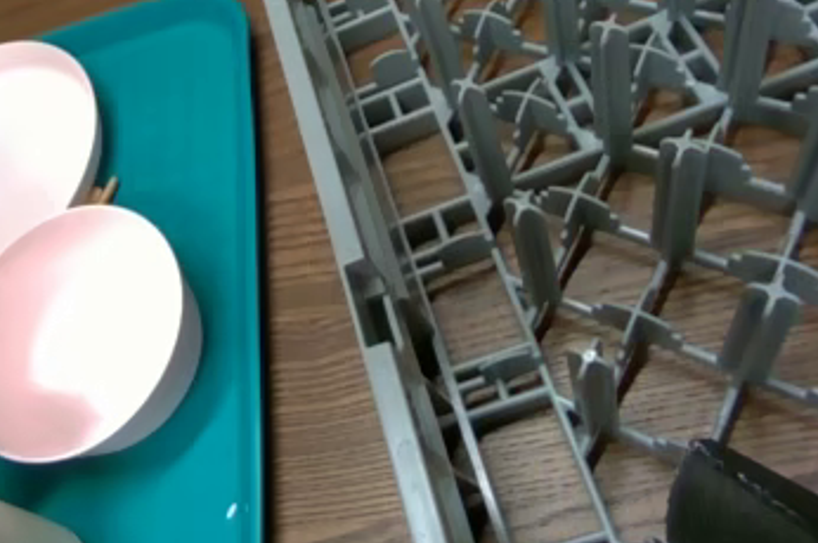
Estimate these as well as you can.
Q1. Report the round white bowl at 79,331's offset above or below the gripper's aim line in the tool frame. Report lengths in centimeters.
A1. 14.7 centimeters down

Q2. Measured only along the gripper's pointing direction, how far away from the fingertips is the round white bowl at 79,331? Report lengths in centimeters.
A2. 24.5 centimeters

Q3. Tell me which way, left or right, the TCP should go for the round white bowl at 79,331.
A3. Left

